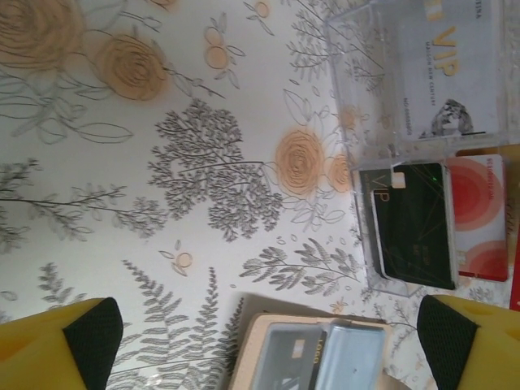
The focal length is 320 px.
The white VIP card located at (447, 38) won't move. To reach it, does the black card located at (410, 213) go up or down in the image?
Up.

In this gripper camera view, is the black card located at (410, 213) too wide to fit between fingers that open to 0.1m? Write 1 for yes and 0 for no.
0

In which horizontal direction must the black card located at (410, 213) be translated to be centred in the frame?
Left.

